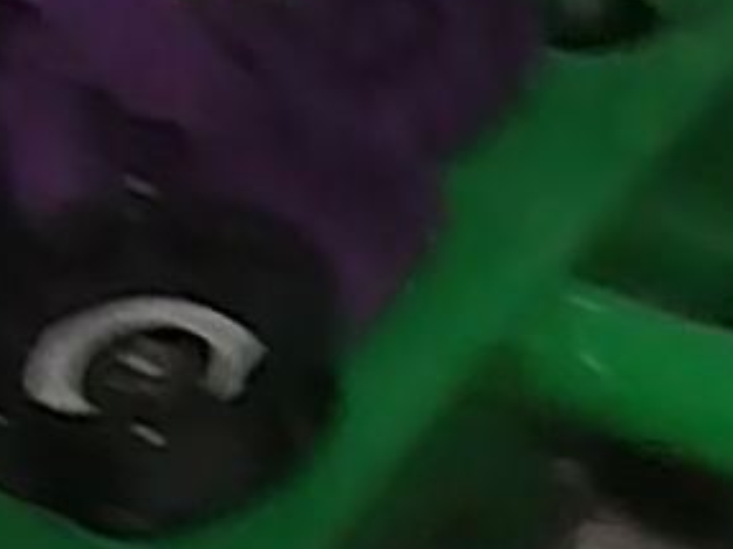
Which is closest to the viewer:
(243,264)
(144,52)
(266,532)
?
(266,532)

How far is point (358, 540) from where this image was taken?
1.862 ft

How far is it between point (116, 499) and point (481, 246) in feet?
0.568

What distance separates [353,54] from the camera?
1.988ft

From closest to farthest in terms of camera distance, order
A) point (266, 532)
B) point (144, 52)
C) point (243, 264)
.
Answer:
point (266, 532)
point (243, 264)
point (144, 52)

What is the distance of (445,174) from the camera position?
0.605 meters

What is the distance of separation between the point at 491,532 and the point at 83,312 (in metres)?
0.134

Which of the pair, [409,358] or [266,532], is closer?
[266,532]

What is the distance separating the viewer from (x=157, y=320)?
1.655 ft

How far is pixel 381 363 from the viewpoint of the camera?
565mm

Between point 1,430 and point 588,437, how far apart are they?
18.3cm

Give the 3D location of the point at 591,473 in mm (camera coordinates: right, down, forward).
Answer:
(63, 56, 569)

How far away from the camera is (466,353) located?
587 millimetres

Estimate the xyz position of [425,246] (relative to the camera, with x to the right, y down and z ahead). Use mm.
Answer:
(17, -8, 598)

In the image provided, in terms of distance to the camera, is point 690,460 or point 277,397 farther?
point 690,460

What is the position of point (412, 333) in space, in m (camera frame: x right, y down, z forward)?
(0.013, 0.017, 0.576)

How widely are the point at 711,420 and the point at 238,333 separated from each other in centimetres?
14.4

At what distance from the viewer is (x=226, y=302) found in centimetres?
51.8

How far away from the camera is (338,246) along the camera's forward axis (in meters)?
0.544

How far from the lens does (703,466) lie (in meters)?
0.562

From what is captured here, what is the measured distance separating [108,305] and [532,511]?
138 mm

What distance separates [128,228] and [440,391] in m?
0.105

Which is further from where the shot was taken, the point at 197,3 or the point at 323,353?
the point at 197,3
